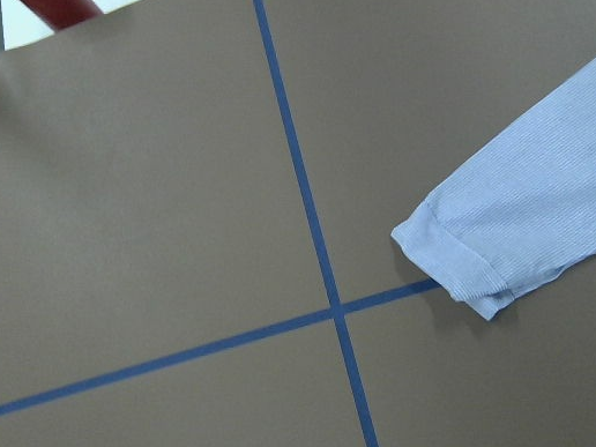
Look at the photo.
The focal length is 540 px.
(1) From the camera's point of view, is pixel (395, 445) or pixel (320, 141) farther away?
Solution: pixel (320, 141)
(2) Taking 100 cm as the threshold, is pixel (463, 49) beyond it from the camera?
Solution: no
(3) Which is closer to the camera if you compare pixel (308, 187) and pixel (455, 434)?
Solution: pixel (455, 434)
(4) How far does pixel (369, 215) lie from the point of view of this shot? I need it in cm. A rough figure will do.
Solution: around 50 cm
